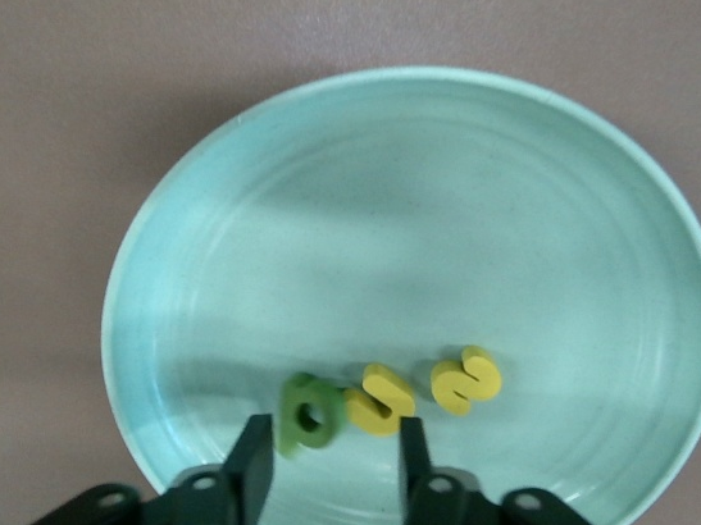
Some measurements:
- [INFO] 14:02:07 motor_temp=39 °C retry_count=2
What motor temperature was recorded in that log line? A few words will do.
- 39 °C
- If I'm looking through this camera, how far away is the point at <456, 288> (cm)?
- 17.1 centimetres
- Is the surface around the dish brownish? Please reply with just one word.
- Yes
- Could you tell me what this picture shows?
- A gripper with two black fingers reaches over a pale turquoise plate holding a green letter P and two yellow S-shaped pieces, all on a brownish surface.
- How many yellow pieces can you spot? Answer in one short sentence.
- There are two yellow pieces.
- If I'm looking through this camera, how far away is the green plate located at <497, 240> (cm)?
- 16.3 centimetres
- For the log: distance between the green plate located at <497, 240> and the point at <456, 288> (cm)?
- 2.2 centimetres
